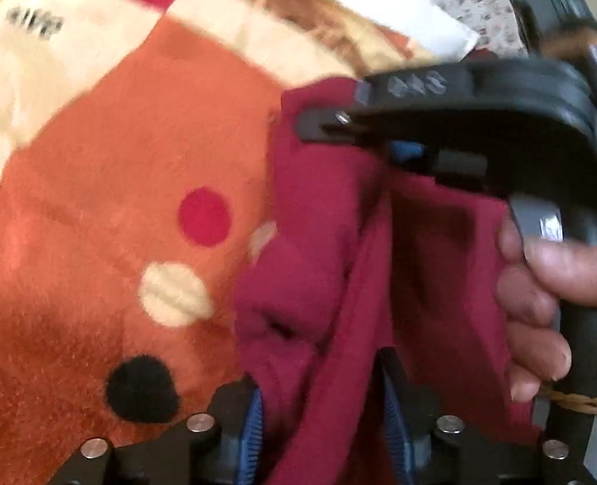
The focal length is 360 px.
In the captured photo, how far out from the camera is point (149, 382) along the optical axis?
0.368 ft

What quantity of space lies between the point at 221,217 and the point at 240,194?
0.02 m

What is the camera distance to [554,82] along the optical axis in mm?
75

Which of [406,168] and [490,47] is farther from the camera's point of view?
[490,47]

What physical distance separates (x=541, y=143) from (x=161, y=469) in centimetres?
12.9

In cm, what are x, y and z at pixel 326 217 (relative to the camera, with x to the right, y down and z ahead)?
(1.0, -0.9, 12.9)

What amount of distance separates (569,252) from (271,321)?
0.10 m

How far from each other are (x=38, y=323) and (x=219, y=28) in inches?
8.06

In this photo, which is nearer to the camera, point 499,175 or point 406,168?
point 499,175

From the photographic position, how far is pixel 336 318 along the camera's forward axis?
0.381 ft

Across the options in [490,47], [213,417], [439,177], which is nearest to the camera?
[213,417]

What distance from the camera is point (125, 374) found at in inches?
4.29

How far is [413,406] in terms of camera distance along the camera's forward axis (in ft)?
0.27

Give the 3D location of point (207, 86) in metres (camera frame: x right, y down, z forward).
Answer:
(-0.055, -0.095, 0.198)

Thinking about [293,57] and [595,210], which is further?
[293,57]

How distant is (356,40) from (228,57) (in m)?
0.21

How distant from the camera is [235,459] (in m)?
0.07

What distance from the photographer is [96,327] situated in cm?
11.1

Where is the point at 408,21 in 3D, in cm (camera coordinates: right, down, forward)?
(23.5, -50.1, 66.8)

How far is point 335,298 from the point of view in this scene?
117 mm

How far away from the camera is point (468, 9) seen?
2.409 ft

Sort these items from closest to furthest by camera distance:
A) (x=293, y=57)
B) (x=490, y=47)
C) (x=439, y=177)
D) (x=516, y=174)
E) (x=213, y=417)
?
1. (x=213, y=417)
2. (x=516, y=174)
3. (x=439, y=177)
4. (x=293, y=57)
5. (x=490, y=47)

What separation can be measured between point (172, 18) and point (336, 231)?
0.19 m
